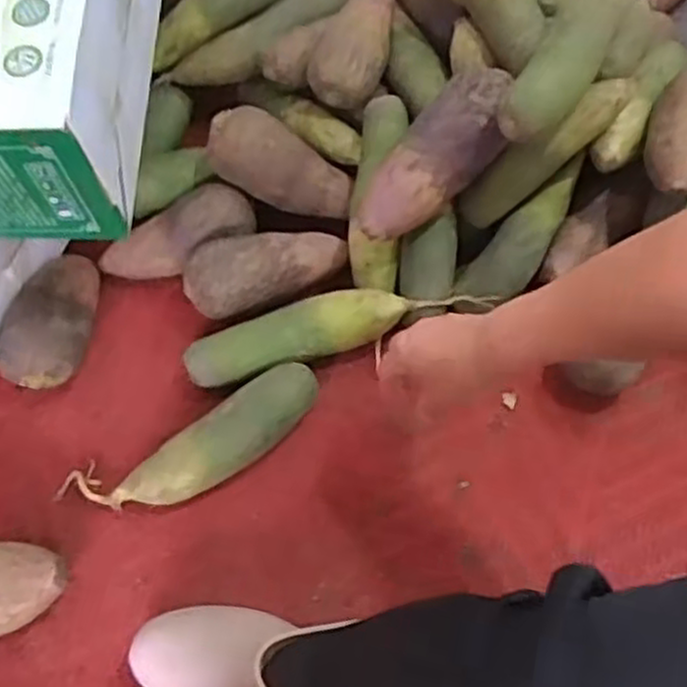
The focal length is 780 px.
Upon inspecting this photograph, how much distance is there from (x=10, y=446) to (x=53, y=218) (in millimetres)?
226

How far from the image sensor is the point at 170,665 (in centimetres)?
58.4

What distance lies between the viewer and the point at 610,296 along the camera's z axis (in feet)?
1.38

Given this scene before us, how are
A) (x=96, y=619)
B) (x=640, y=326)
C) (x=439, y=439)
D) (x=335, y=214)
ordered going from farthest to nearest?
1. (x=335, y=214)
2. (x=439, y=439)
3. (x=96, y=619)
4. (x=640, y=326)

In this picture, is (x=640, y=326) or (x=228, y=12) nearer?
(x=640, y=326)

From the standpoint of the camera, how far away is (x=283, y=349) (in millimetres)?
727

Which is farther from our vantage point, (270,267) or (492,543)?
(270,267)

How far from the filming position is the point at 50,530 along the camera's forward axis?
0.69m

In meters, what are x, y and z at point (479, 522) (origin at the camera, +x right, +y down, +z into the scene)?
(0.122, 0.161, 0.685)

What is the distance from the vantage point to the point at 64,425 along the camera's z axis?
0.75 meters

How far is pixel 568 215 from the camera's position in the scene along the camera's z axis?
794 mm

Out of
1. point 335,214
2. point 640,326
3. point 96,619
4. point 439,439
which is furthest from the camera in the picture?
point 335,214

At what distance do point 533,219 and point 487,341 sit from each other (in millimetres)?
310

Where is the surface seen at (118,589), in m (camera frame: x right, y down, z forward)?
(-0.191, 0.210, 0.660)

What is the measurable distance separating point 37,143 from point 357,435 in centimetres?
35.9

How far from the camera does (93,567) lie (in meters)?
0.67

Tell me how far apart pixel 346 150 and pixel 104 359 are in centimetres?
32.6

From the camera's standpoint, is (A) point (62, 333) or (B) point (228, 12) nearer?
(A) point (62, 333)

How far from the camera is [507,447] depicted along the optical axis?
0.72 meters

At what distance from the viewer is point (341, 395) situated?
0.75 metres

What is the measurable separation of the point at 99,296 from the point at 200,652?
1.299ft

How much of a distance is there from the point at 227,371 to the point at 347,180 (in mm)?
248

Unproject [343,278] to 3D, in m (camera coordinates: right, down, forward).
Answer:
(0.001, -0.063, 0.775)
